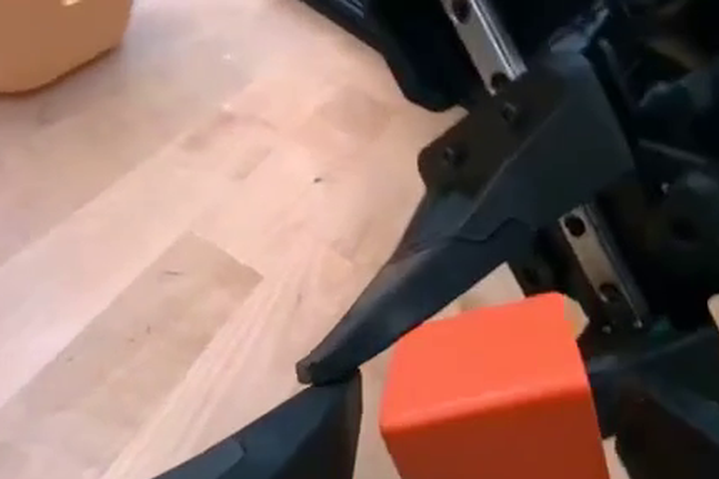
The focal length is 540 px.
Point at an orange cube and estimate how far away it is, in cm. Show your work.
Location: (487, 418)
Edge pixels: (388, 449), (592, 405)
Size in pixels = √((592 - 388)² + (449 - 405)²) = 209 px
Physical size ≈ 3.3 cm
Distance from the camera = focal length × physical size / size in pixels = 540 × 3.3 / 209 = 8.5 cm
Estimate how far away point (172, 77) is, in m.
0.37
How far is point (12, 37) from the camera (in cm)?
24.8
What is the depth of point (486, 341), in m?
0.10
